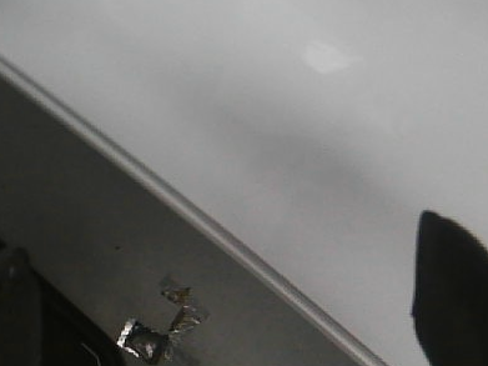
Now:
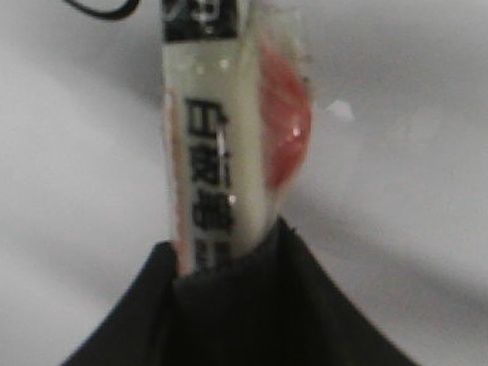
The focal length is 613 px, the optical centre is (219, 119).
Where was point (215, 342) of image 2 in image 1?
on the gripper
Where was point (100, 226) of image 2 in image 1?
out of view
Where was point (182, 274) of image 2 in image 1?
on the gripper
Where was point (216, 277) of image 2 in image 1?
on the gripper
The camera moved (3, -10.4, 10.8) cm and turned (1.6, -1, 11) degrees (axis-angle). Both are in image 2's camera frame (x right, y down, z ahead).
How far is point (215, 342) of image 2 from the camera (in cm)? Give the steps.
Match in image 1: it moves with the camera, so can't triangulate
Estimated depth ≈ 7.9 cm
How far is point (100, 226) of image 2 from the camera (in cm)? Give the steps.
Match in image 1: out of view, so can't triangulate
Estimated depth ≈ 20.6 cm
